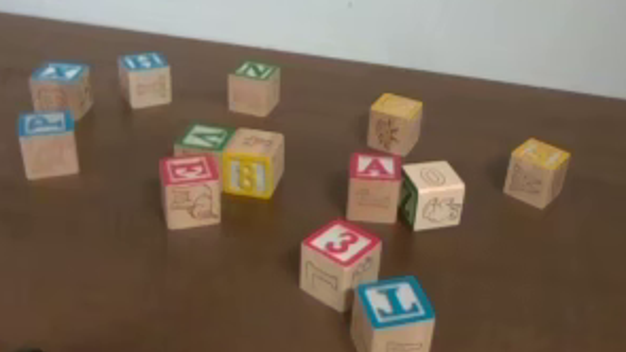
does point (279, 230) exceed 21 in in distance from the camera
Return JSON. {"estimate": false}
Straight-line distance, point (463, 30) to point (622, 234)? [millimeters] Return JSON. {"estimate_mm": 247}
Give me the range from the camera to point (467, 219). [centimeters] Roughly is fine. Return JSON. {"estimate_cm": 43}
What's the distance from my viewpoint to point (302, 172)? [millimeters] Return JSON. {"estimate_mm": 464}
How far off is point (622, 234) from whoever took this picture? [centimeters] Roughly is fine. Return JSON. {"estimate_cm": 42}
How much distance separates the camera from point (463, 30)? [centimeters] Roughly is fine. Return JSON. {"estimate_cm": 59}
